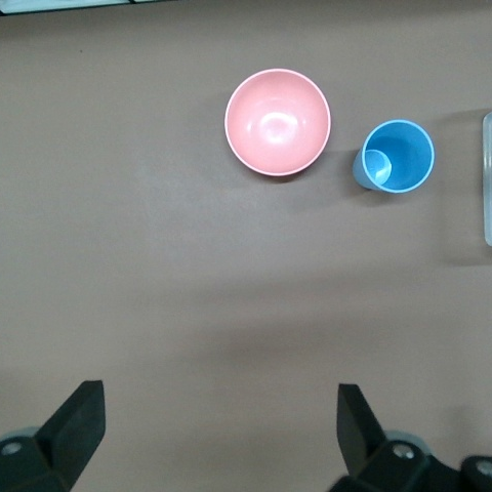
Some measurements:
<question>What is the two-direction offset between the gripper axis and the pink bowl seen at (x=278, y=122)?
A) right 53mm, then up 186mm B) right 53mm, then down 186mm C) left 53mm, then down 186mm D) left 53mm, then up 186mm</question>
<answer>A)</answer>
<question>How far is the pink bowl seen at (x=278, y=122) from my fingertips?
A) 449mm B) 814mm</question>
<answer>A)</answer>
